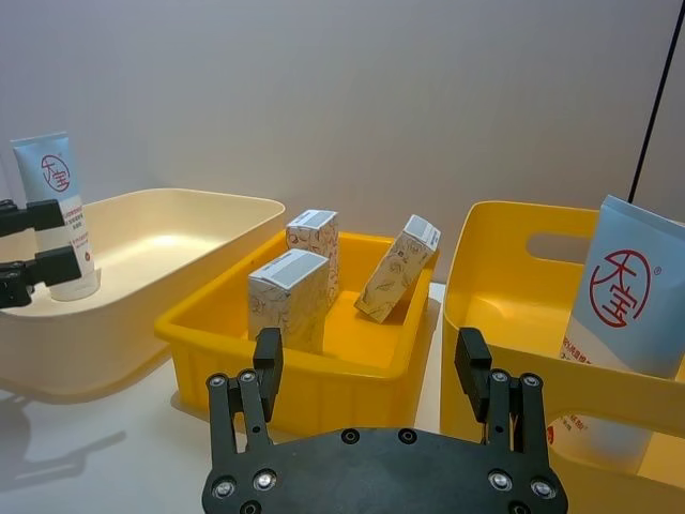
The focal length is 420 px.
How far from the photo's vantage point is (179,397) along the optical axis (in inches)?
12.85

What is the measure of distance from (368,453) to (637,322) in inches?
6.02

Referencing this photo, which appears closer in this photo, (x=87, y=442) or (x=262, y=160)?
(x=87, y=442)

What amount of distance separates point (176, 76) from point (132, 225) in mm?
218

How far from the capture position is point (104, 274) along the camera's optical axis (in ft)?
1.74

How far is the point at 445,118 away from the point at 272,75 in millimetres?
220

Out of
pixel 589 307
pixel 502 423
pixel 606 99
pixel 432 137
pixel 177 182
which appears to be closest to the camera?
pixel 502 423

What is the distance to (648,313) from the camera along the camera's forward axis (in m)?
0.19

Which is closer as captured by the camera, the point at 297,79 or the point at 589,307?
the point at 589,307

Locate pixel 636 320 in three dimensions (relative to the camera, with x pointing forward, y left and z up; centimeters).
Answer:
(19.4, -13.6, -3.0)

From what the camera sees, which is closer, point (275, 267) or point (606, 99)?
point (275, 267)

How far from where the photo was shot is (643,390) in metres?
0.18

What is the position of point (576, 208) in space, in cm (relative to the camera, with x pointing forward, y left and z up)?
(45.0, -25.0, 5.2)

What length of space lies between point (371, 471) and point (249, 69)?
1.717ft

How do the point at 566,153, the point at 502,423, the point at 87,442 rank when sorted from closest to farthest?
the point at 502,423 → the point at 87,442 → the point at 566,153

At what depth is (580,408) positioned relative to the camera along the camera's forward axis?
0.625 feet

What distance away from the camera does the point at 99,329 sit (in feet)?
1.00

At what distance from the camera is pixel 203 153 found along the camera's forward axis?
59.8 centimetres

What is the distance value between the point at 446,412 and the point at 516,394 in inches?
3.21

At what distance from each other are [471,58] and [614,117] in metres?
0.15

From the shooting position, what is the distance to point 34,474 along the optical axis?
265mm

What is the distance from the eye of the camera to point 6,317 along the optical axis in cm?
28.8

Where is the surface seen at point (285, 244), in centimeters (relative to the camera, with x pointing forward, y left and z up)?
(47.2, 6.6, 1.4)
